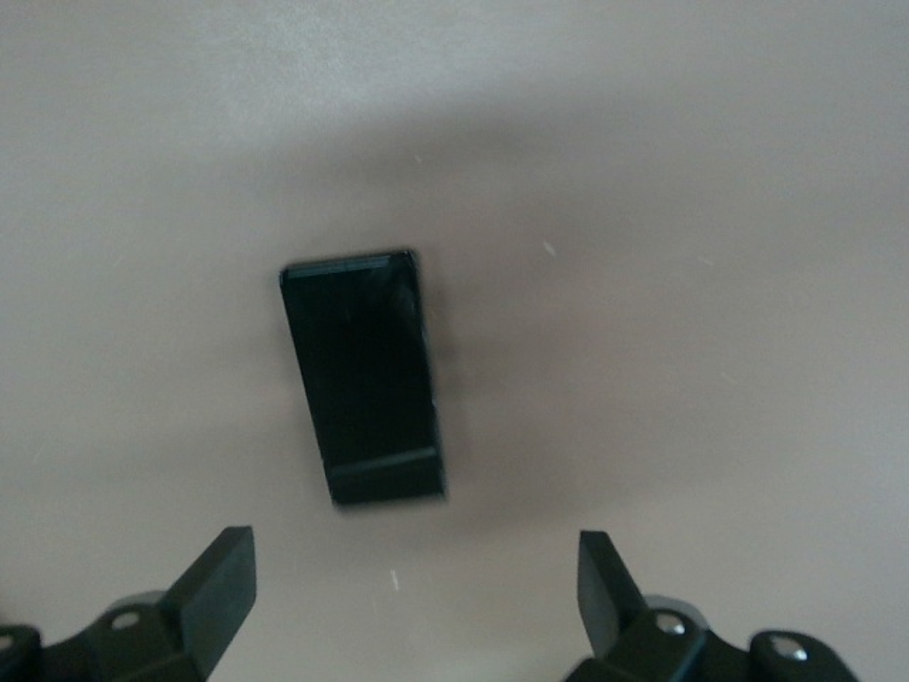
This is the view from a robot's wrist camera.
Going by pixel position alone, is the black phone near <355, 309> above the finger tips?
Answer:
Yes.
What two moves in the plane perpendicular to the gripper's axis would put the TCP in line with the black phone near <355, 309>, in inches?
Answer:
The gripper should go 1.6 inches to the left and 2.5 inches up.
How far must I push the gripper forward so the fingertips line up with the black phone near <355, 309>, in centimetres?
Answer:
13.2 centimetres forward.
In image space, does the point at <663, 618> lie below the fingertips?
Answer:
Yes.
